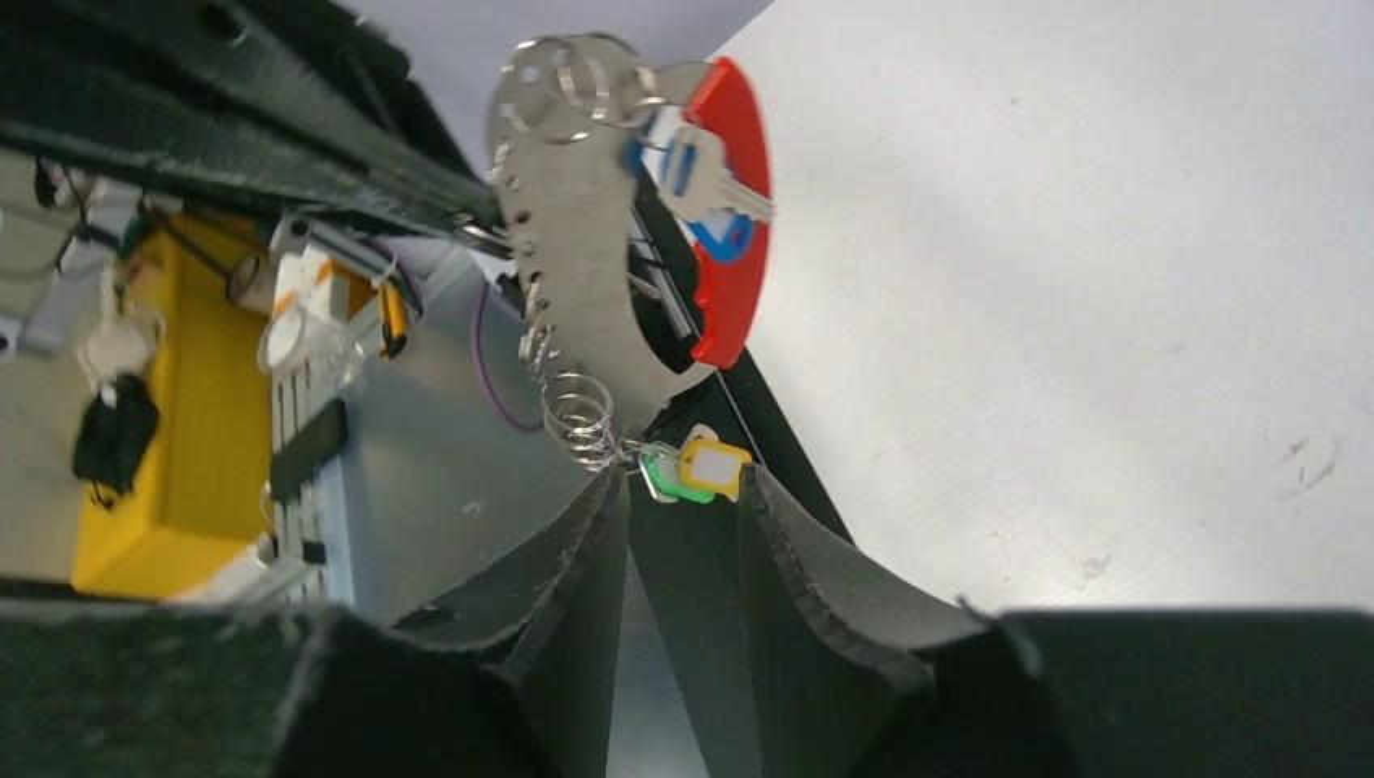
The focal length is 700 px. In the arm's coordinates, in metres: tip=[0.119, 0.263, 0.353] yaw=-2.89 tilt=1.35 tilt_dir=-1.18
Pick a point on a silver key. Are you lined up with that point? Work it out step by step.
Silver key: at (713, 193)
Where the gripper would land if lowered straight down: (987, 629)
Error right in the picture: about 0.004 m
Error up in the picture: about 0.081 m
Picture right, in the arm's axes = (cos(yaw), sin(yaw)) = (cos(-2.89), sin(-2.89)) = (-0.969, -0.249)
Picture up, in the arm's axes = (-sin(yaw), cos(yaw)) = (0.249, -0.969)
Move = error right * picture right + error up * picture up = 0.004 * (-0.969, -0.249) + 0.081 * (0.249, -0.969) = (0.016, -0.079) m
Target = tip + move = (0.119, 0.263) + (0.016, -0.079) = (0.135, 0.184) m
Length of the move = sqrt(0.016^2 + (-0.079)^2) = 0.081 m
Lined up (within 0.02 m)? 0.081 >= 0.02, so no
